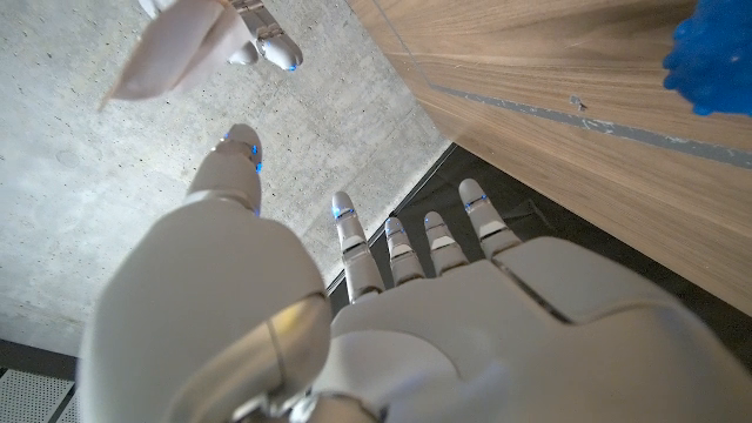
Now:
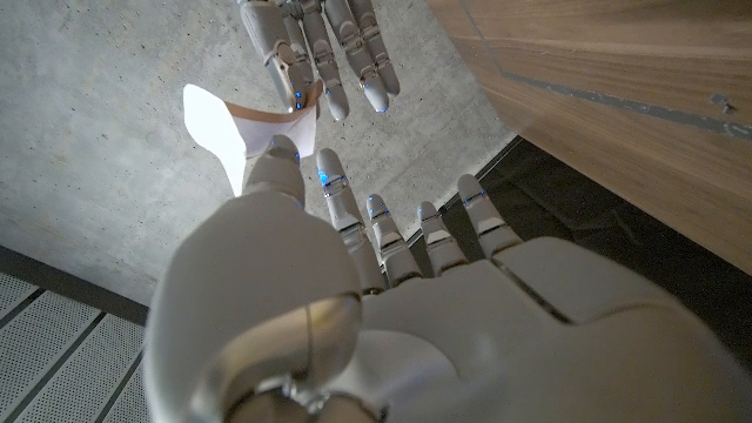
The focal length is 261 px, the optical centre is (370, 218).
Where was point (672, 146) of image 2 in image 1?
[557, 140]
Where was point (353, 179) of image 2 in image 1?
[302, 190]
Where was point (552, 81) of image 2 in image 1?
[468, 91]
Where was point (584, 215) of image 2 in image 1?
[509, 208]
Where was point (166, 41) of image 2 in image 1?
[79, 50]
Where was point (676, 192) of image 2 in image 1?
[567, 179]
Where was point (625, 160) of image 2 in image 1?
[530, 156]
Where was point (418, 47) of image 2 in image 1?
[356, 62]
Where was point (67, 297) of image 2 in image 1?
out of view
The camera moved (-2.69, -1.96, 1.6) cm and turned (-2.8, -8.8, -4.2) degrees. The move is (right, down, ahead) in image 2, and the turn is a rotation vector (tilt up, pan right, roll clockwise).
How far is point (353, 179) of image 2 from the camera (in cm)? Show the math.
Match in image 1: (302, 190)
Lens distortion: small
Corrected for the turn = (302, 190) rotated by (2.8, 8.8, 4.2) degrees = (346, 175)
Disparity in x = 346 - 353 = -7 px, too small to triangulate
Depth by eye ≈ 94.7 cm
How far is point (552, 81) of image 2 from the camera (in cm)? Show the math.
Match in image 1: (468, 91)
Lens distortion: small, but non-square pixels can throw off triangulation
Depth by eye ≈ 43.6 cm
